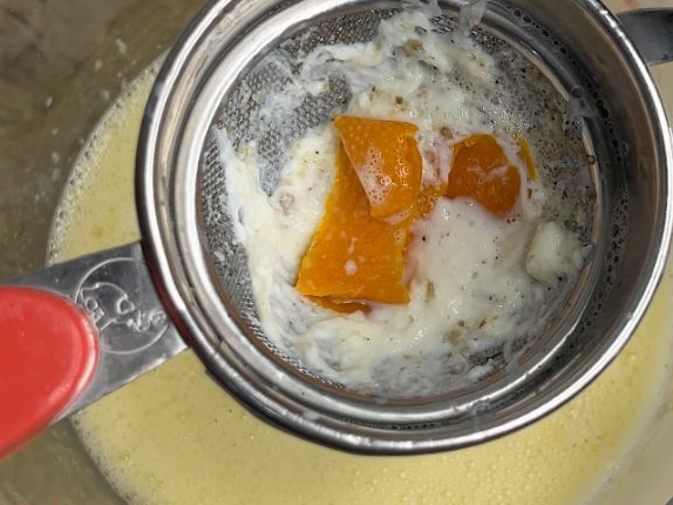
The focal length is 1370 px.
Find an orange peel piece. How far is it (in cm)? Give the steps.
Position in the image: (354, 248)
Endpoints: (341, 147), (360, 300)
Apparent size = √((360 - 341)² + (300 - 147)²) = 154 px
True size ≈ 2.5 cm
Distance = focal length · true size / apparent size = 1370 · 2.5 / 154 = 22.2 cm
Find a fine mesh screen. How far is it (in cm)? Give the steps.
Position in the image: (515, 95)
Endpoints: (202, 159), (603, 130)
Apparent size = √((603 - 202)² + (159 - 130)²) = 402 px
True size ≈ 6.7 cm
Distance = focal length · true size / apparent size = 1370 · 6.7 / 402 = 22.8 cm
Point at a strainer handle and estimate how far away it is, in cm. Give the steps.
Position in the image: (115, 314)
Endpoints: (87, 255), (141, 372)
Apparent size = √((141 - 87)² + (372 - 255)²) = 129 px
True size ≈ 1.8 cm
Distance = focal length · true size / apparent size = 1370 · 1.8 / 129 = 19.1 cm
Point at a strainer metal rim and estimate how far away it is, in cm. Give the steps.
Position in the image: (178, 267)
Endpoints: (178, 323), (629, 41)
Apparent size = √((629 - 178)² + (323 - 41)²) = 532 px
True size ≈ 7.7 cm
Distance = focal length · true size / apparent size = 1370 · 7.7 / 532 = 19.8 cm
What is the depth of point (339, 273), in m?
0.22
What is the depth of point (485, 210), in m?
0.23
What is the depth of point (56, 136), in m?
0.24
